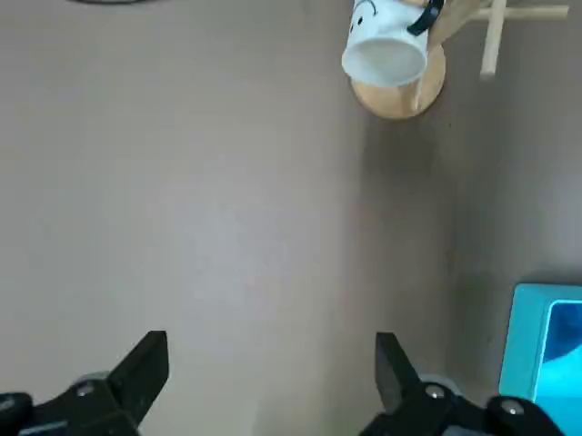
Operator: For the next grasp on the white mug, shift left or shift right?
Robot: I'm going with right.
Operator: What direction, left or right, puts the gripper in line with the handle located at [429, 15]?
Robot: Hmm, right.
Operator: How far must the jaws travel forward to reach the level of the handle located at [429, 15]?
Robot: Approximately 0.209 m.
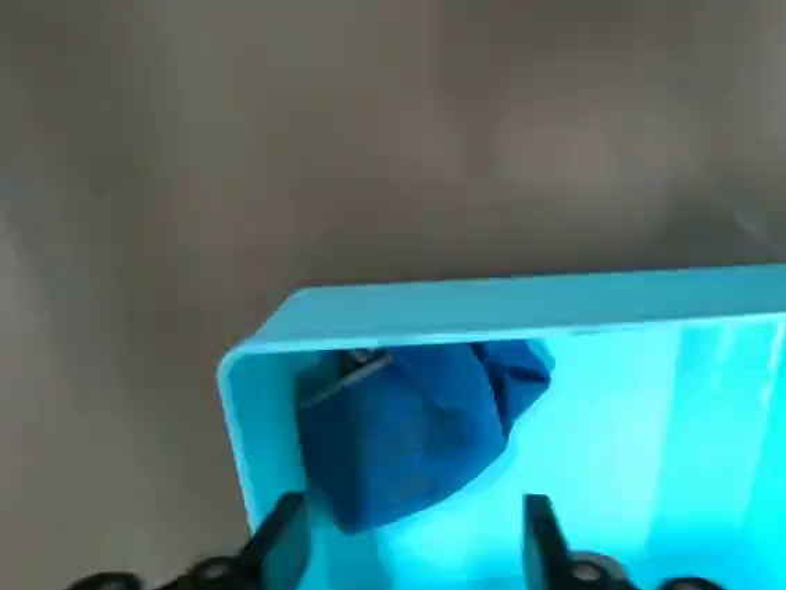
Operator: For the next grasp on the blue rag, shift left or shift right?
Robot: I'm going with left.
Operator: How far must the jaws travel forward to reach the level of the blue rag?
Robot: Approximately 0.147 m.
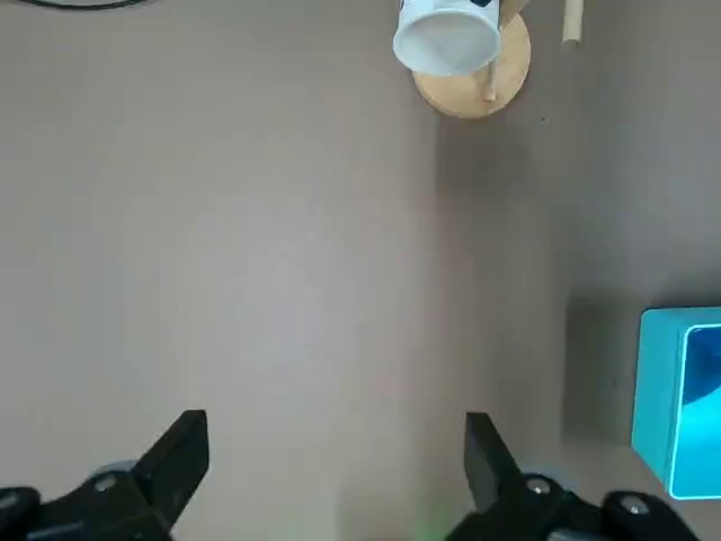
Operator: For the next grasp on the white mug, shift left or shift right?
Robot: I'm going with right.
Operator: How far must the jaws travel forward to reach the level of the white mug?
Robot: Approximately 0.237 m.
